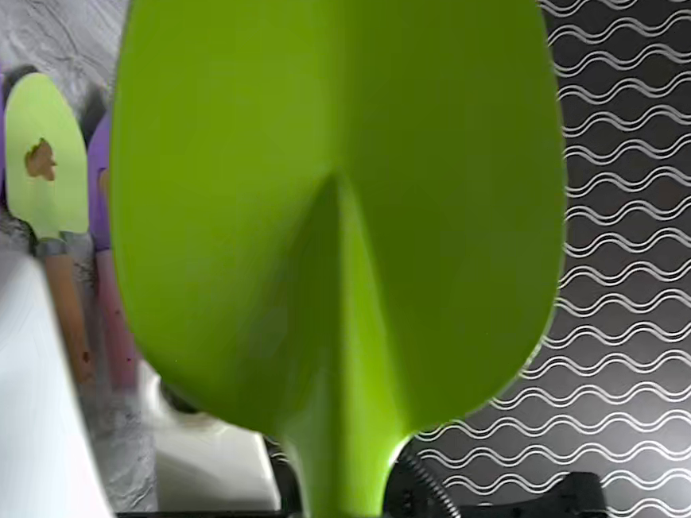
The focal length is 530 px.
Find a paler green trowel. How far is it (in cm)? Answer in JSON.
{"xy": [339, 182], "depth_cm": 8.3}
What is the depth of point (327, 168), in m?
0.083
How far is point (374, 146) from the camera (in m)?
0.082
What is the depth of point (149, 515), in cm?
22.2
